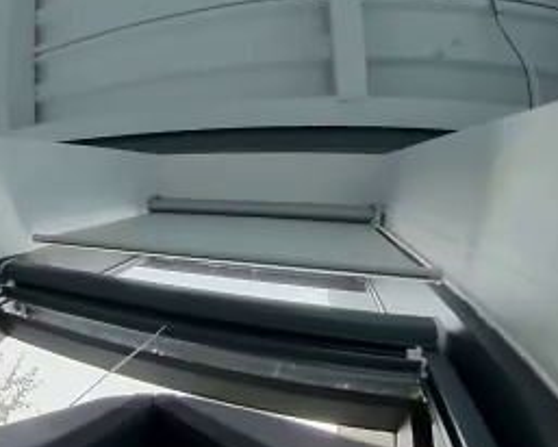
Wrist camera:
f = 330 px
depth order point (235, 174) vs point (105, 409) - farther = point (235, 174)
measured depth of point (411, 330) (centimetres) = 40.1
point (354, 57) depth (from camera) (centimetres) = 114.8
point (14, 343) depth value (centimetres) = 42.3
